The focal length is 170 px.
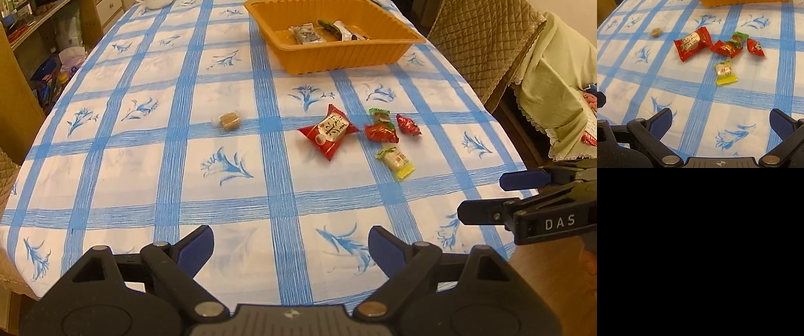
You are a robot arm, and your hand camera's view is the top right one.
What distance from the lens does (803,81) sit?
22.5 cm

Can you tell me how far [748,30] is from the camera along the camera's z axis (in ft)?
1.014

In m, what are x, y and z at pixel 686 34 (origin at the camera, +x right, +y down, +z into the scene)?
(-0.030, -0.106, 0.353)

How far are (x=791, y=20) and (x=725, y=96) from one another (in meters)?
0.212

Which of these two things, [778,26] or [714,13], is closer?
[778,26]

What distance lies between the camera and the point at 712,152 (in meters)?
0.216

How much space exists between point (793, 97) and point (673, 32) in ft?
0.927

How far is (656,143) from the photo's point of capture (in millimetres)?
72

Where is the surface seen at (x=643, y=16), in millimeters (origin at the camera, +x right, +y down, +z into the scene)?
(-175, -196, 462)

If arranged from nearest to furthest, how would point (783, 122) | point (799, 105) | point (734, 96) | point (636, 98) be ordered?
point (783, 122) < point (799, 105) < point (734, 96) < point (636, 98)

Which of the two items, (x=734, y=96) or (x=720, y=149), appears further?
(x=734, y=96)

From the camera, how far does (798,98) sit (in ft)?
0.703

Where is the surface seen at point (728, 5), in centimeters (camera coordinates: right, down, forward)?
(6.3, -18.4, 37.0)

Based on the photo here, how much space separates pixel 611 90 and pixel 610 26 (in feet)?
0.967

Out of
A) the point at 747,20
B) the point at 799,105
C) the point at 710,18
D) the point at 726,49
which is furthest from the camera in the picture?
the point at 710,18

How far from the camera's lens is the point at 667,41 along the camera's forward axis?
1.180ft

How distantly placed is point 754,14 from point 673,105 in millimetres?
248

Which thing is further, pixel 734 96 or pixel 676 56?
pixel 676 56

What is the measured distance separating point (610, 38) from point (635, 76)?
228 millimetres

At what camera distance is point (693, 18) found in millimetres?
377

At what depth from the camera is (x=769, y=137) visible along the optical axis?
0.202m

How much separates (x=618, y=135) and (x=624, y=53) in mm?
350

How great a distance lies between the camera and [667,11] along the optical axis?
1.424 feet
